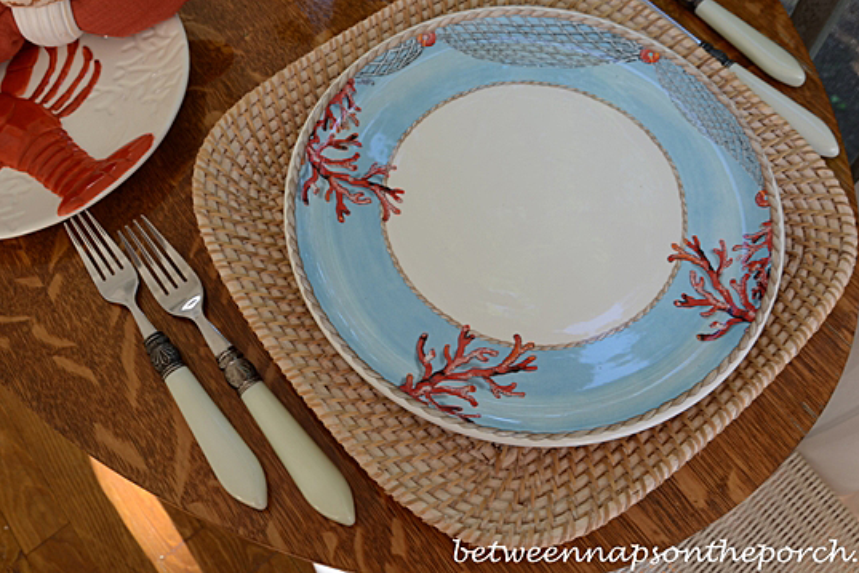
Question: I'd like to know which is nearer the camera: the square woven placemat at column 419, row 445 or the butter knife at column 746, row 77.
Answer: The square woven placemat is closer to the camera.

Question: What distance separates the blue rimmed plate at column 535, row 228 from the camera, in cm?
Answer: It's 61 centimeters away.

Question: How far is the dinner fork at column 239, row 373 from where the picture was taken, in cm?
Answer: Looks like 61 centimeters.

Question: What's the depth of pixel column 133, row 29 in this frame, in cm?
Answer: 71 centimeters.

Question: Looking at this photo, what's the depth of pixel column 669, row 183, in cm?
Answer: About 62 centimeters from the camera.

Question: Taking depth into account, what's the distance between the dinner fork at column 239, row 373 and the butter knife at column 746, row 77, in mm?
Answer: My estimate is 371 millimeters.

